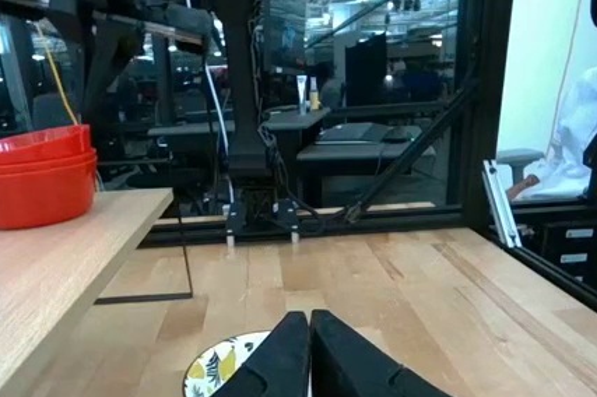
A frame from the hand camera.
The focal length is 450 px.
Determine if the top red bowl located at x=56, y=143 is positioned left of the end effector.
Yes
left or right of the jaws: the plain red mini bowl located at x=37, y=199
Left
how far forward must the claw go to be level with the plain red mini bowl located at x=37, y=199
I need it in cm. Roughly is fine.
26 cm
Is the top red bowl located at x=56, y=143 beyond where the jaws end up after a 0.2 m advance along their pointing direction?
Yes
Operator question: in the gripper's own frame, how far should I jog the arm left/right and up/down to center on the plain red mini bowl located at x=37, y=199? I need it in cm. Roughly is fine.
Left by 20 cm / down by 3 cm
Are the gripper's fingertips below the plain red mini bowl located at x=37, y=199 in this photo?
Yes
